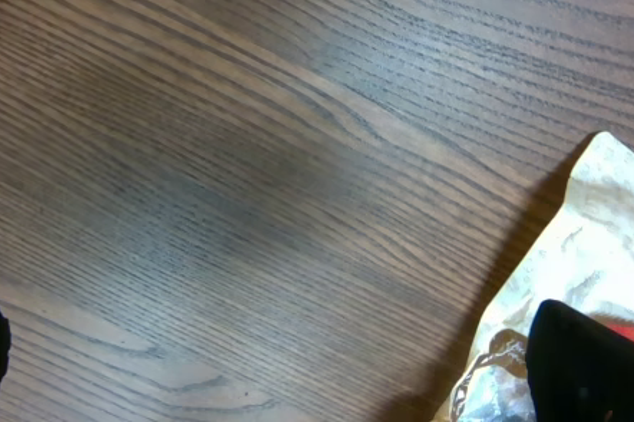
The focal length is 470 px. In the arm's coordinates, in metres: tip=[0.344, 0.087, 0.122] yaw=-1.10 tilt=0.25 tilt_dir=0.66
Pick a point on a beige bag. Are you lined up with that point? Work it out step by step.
Beige bag: pixel (616, 261)
Where the gripper would land: (264, 181)
Error right in the picture ≈ 0.146 m
Error up in the picture ≈ -0.024 m
Picture right, in the arm's axes = (cos(yaw), sin(yaw)) = (cos(-1.10), sin(-1.10)) = (0.454, -0.891)
Picture up, in the arm's axes = (-sin(yaw), cos(yaw)) = (0.891, 0.454)
Move = error right × picture right + error up × picture up = 0.146 × (0.454, -0.891) + (-0.024) × (0.891, 0.454) = (0.045, -0.141) m
Target = tip + move = (0.344, 0.087) + (0.045, -0.141) = (0.389, -0.054) m
Length of the move = √(0.045² + (-0.141)²) = 0.148 m
Lined up (within 0.02 m)? 0.148 ≥ 0.02, so no
